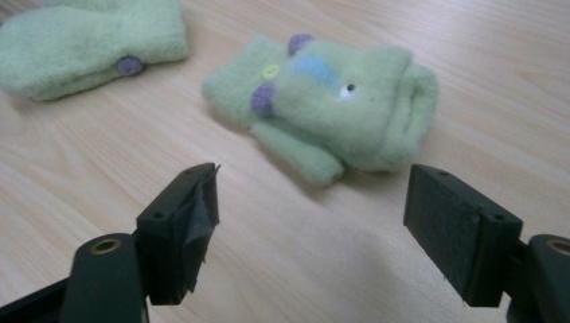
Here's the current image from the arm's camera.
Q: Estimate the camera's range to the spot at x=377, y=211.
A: ~13.4 cm
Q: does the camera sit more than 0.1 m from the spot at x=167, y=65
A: yep
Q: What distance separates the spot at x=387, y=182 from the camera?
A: ~14.0 cm
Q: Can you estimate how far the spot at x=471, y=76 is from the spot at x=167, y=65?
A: ~18.7 cm
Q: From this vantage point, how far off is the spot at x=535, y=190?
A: ~13.1 cm
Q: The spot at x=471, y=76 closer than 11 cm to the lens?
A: nope
